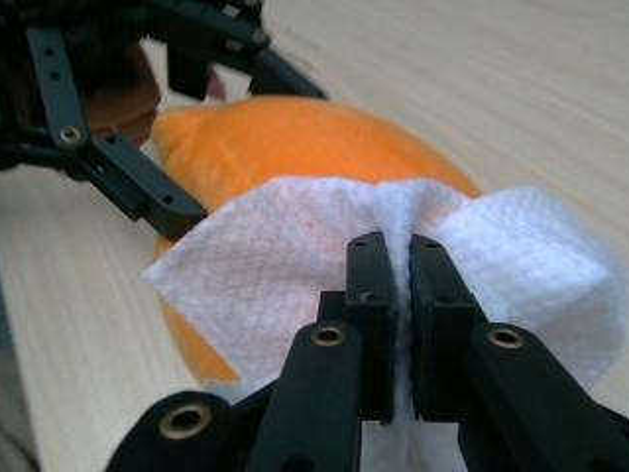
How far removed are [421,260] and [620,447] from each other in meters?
0.048

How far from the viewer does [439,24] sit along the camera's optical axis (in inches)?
15.48

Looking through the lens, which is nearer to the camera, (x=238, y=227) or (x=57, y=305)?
(x=238, y=227)

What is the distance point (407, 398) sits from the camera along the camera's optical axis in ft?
0.268

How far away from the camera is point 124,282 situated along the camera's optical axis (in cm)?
24.3

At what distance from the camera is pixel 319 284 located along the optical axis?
0.351 feet

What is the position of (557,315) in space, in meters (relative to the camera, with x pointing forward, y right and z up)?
(0.093, 0.055, -0.018)

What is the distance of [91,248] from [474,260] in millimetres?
237

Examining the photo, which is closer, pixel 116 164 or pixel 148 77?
pixel 116 164

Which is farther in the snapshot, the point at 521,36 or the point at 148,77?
the point at 521,36

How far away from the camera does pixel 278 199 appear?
0.345ft

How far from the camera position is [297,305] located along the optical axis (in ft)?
0.354

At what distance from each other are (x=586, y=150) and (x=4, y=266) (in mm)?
362

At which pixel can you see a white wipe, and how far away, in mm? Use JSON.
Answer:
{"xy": [327, 256], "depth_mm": 107}

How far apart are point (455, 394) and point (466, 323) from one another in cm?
1.4

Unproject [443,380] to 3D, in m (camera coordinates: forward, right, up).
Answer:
(0.072, 0.022, -0.025)

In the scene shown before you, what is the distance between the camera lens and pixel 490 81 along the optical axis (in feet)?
1.052

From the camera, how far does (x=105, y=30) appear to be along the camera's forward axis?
6.75 inches
